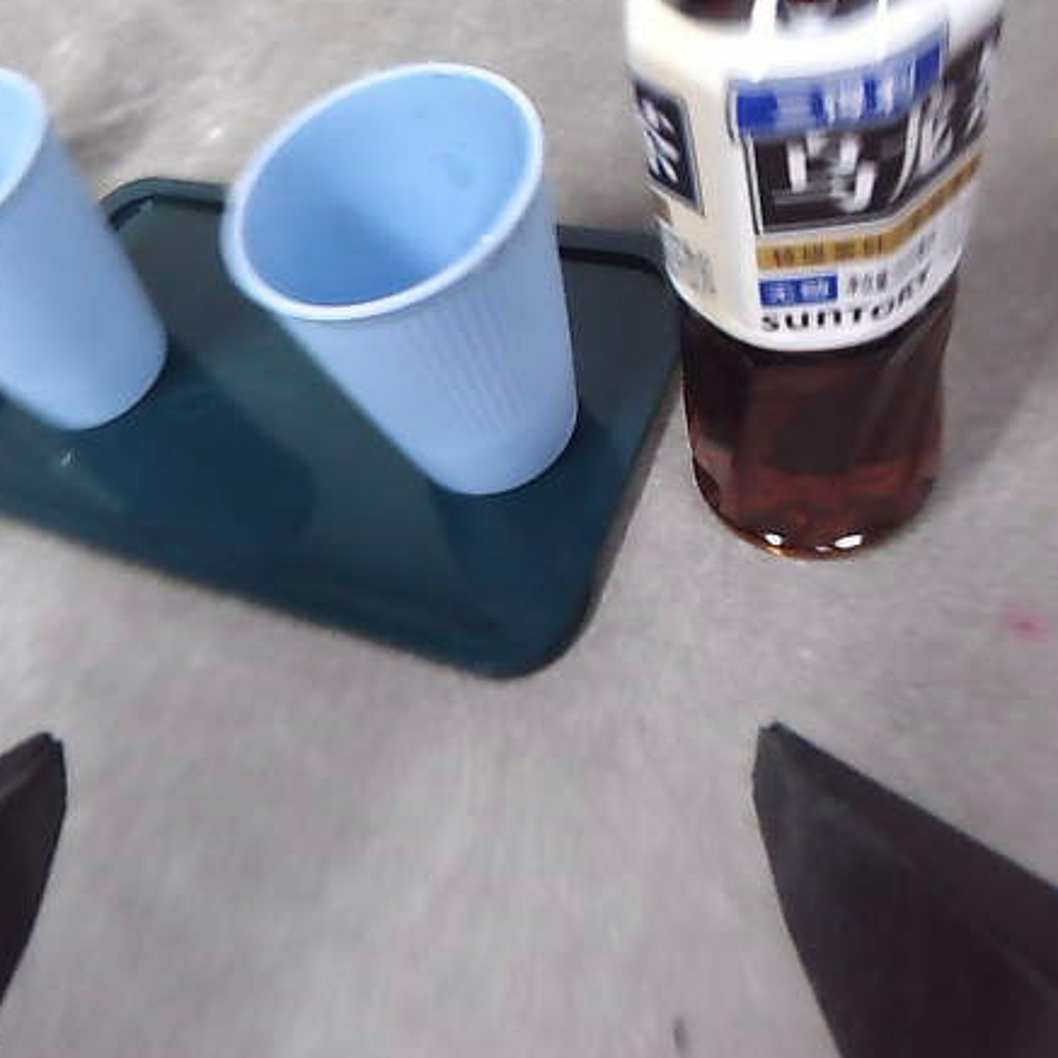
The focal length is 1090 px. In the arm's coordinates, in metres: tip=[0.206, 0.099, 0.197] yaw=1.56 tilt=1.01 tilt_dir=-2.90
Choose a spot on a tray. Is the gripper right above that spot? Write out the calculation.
Tray: pixel (342, 543)
Where the gripper would land: (677, 1021)
Gap right in the image: about -0.087 m
Gap up in the image: about 0.144 m
Image right, in the arm's axes = (cos(yaw), sin(yaw)) = (cos(1.56), sin(1.56)) = (0.011, 1.000)
Image up, in the arm's axes = (-sin(yaw), cos(yaw)) = (-1.000, 0.011)
Move = gap right * image right + gap up * image up = -0.087 * (0.011, 1.000) + 0.144 * (-1.000, 0.011) = (-0.145, -0.085) m
Target = tip + move = (0.206, 0.099) + (-0.145, -0.085) = (0.061, 0.014) m
Length of the move = sqrt((-0.145)^2 + (-0.085)^2) = 0.168 m
Lined up (within 0.02 m)? 0.168 >= 0.02, so no
